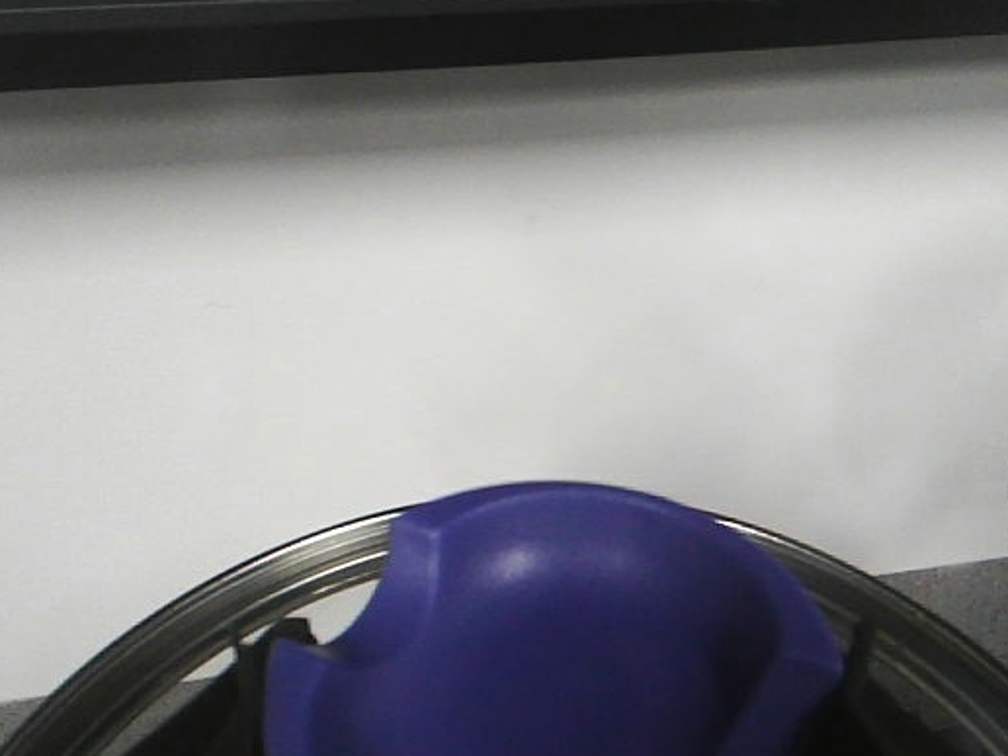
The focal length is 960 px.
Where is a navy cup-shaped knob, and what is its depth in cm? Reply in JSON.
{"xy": [547, 729], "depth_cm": 10.5}
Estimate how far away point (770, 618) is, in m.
0.10
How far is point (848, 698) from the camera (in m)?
0.09
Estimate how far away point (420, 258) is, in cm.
39.1
